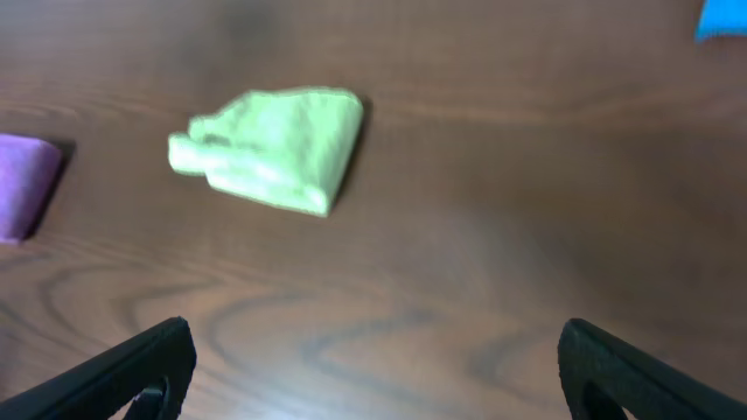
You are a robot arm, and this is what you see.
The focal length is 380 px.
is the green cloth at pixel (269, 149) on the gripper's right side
No.

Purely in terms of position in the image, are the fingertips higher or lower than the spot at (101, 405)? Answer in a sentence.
In the image, the fingertips appear higher than the spot at (101, 405).

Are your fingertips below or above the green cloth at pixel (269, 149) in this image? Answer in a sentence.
In the image, the fingertips are below the green cloth at pixel (269, 149).

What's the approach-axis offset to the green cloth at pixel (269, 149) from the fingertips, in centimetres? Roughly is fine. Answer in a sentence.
Depth-wise, along the approach, the green cloth at pixel (269, 149) lies in front of the fingers by 26 cm.

